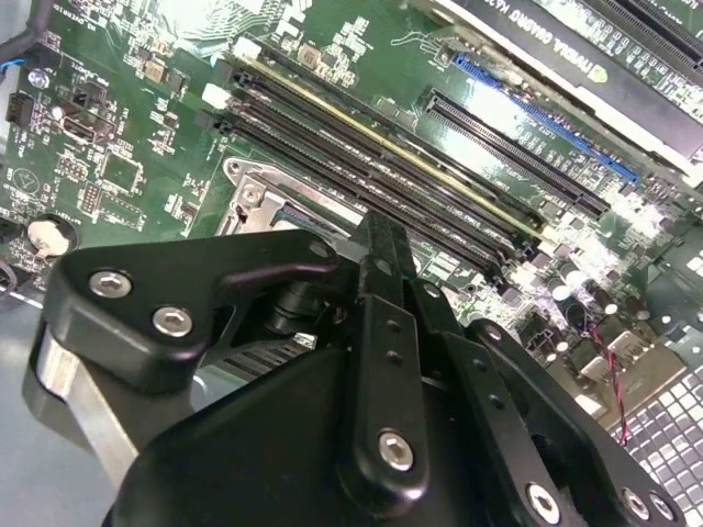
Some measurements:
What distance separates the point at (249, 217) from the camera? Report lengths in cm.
19.9 centimetres.
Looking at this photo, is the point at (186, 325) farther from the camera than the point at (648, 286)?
Nope.
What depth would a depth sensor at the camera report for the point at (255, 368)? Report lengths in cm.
24.5 centimetres.
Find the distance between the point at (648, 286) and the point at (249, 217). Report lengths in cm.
19.4 centimetres.
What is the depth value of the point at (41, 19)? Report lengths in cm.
16.4 centimetres.
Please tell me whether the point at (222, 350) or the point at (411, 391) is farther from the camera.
The point at (222, 350).
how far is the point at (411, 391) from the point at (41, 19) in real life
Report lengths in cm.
19.3 centimetres.
